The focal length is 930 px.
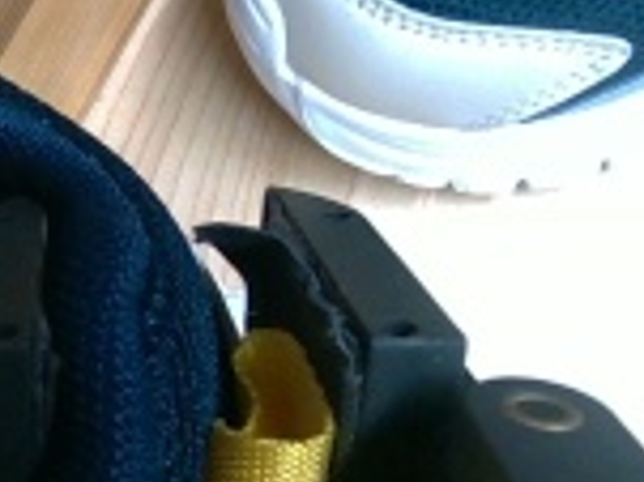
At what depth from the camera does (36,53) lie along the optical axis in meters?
0.189

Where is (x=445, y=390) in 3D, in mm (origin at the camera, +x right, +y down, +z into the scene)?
(10, 13, 85)

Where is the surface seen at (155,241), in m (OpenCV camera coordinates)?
(-0.017, 0.000, 0.093)

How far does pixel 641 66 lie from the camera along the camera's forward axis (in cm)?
17.6

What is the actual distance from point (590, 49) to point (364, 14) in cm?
3.8

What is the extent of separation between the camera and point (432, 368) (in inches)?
3.32

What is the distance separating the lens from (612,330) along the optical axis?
205 millimetres

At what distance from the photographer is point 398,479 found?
0.087m

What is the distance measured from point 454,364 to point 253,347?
22 millimetres

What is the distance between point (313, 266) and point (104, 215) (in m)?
0.022

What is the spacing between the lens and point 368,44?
16.6cm

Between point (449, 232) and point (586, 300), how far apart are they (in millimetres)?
30

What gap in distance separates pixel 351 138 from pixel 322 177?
0.065ft

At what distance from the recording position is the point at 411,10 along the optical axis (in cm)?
16.4

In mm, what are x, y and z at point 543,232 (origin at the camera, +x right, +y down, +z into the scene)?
(44, -1, 208)

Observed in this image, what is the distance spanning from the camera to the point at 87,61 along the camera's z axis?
0.191 metres

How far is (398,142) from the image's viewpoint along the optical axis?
185mm
